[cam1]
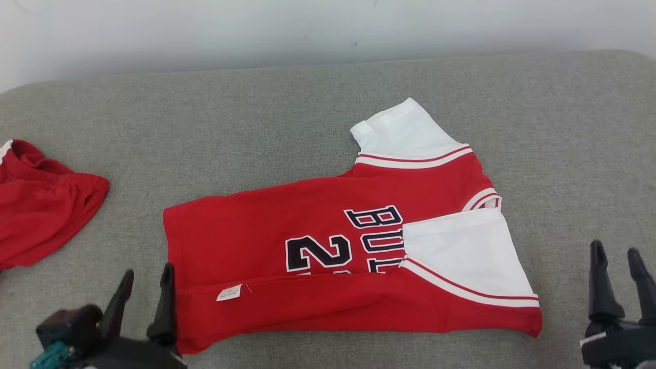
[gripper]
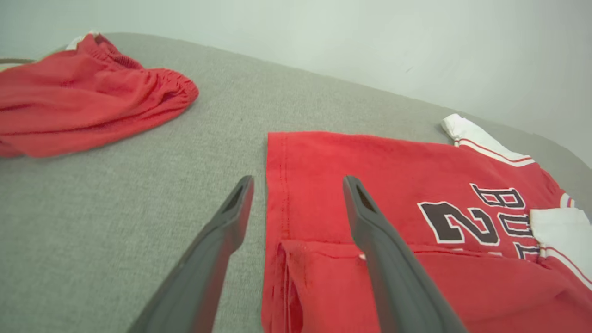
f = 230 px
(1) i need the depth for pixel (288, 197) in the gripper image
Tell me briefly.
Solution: Depth: 18.4 cm.
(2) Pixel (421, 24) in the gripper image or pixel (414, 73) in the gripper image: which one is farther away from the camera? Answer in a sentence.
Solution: Pixel (414, 73) in the gripper image is further.
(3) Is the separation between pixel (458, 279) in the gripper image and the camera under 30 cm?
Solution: yes
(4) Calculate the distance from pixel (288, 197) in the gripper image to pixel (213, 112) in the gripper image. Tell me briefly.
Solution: 12.4 cm
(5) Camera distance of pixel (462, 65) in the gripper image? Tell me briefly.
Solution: 51.3 cm.
